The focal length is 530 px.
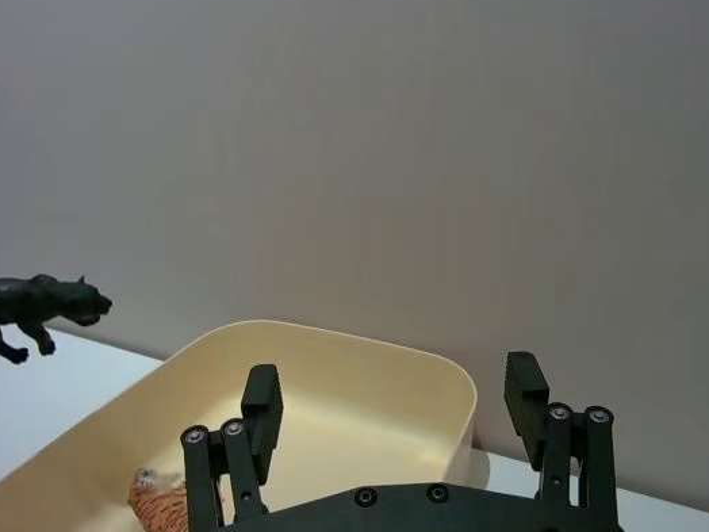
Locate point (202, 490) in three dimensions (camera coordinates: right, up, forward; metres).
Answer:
(-0.038, -0.056, 0.133)

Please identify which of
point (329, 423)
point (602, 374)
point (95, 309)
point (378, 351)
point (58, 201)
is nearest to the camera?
point (95, 309)

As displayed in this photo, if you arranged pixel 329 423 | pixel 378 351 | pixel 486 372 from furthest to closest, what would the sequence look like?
pixel 329 423 → pixel 378 351 → pixel 486 372

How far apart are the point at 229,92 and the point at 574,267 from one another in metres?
0.269

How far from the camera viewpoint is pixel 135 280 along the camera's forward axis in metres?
0.554

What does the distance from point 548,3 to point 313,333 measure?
302mm

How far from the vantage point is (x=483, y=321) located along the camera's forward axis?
0.379 meters

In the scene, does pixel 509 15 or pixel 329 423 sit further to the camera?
pixel 329 423

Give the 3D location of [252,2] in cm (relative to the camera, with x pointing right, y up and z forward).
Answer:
(-6.7, 17.3, 35.0)

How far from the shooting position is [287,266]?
44.5 cm

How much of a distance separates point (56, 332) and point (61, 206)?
0.616 feet

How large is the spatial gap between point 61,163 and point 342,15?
13.39 inches

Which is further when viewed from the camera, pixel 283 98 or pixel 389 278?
pixel 389 278

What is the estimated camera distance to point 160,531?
1.188 ft

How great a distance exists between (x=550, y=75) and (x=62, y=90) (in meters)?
0.411

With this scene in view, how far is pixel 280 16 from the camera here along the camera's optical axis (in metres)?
0.344

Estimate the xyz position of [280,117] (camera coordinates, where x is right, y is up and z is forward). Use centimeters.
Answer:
(-5.2, 10.5, 37.9)

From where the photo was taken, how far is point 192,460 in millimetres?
142

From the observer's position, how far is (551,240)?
0.326 metres

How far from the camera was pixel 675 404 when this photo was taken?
13.21 inches

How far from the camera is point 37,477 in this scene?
1.159 ft

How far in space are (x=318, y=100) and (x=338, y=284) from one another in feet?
0.475
